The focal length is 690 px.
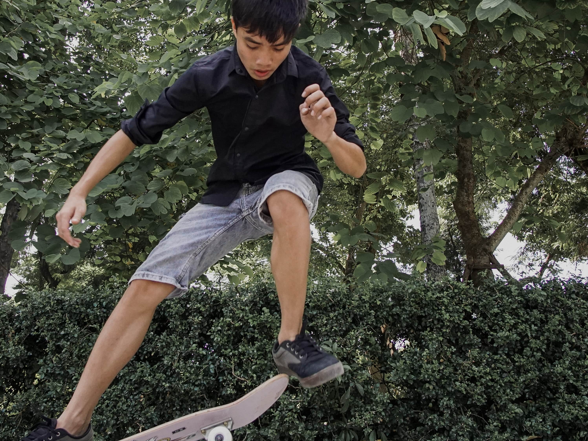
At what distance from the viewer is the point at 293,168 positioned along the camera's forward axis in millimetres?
3250

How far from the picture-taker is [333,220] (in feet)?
23.2

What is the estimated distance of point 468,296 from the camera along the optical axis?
6.34 metres

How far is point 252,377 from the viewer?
6213 mm

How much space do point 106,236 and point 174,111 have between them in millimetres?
4506

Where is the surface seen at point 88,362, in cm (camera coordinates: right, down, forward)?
(-94, 65, 314)

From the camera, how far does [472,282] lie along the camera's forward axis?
6.61m

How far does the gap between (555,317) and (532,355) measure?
42 centimetres

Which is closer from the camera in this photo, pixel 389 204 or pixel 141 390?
pixel 141 390

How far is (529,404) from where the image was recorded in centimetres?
611

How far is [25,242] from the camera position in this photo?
6.78 metres

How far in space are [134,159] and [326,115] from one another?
4.44 meters

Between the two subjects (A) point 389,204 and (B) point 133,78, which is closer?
(B) point 133,78

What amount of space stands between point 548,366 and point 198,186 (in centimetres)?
371

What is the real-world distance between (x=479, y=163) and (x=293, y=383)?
708 cm

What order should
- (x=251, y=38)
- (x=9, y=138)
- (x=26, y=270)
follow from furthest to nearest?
(x=26, y=270)
(x=9, y=138)
(x=251, y=38)

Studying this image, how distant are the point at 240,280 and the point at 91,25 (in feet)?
12.1

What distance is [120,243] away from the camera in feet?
30.9

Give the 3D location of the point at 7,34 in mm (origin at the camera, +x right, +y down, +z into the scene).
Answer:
(-3308, -2150, 8022)

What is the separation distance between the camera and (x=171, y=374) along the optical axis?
637 centimetres

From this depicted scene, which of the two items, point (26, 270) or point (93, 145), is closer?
point (93, 145)

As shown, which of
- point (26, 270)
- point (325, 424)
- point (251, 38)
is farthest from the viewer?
point (26, 270)

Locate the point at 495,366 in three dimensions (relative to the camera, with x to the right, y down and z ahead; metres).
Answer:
(1.78, 1.30, 6.11)
